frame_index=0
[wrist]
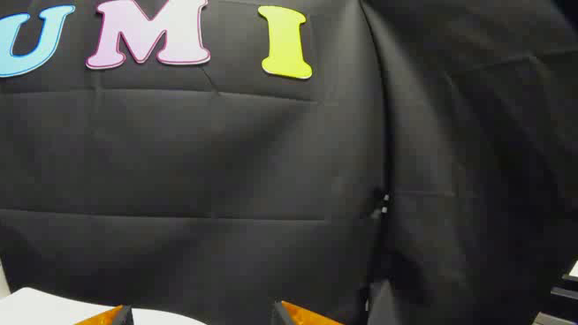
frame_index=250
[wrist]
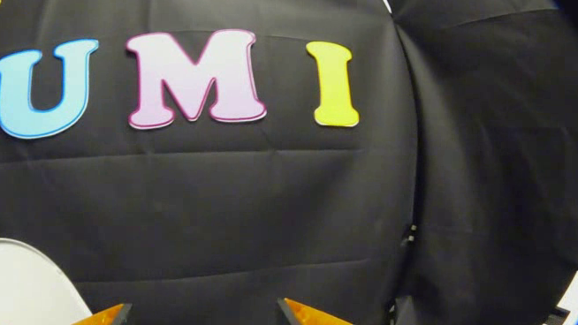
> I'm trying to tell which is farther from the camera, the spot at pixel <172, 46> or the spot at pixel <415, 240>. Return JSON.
{"answer": "spot at pixel <415, 240>"}
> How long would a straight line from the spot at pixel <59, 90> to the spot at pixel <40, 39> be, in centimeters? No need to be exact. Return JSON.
{"answer_cm": 22}
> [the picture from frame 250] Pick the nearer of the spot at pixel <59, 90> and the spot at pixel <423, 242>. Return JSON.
{"answer": "spot at pixel <59, 90>"}
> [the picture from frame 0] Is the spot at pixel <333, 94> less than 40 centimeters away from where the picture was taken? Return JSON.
{"answer": false}
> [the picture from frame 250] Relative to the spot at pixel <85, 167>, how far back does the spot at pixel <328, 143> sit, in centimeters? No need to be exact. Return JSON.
{"answer_cm": 25}
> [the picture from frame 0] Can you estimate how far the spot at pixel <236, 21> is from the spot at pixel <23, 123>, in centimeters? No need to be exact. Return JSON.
{"answer_cm": 71}
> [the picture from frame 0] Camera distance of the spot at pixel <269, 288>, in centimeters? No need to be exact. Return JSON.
{"answer_cm": 72}
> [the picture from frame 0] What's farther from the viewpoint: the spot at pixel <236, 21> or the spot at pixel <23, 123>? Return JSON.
{"answer": "spot at pixel <236, 21>"}
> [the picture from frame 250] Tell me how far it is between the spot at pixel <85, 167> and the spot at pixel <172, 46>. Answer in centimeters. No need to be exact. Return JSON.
{"answer_cm": 43}
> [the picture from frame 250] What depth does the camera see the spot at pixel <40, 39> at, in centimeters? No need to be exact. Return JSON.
{"answer_cm": 52}
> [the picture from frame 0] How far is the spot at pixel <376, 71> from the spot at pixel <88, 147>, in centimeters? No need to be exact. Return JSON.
{"answer_cm": 93}
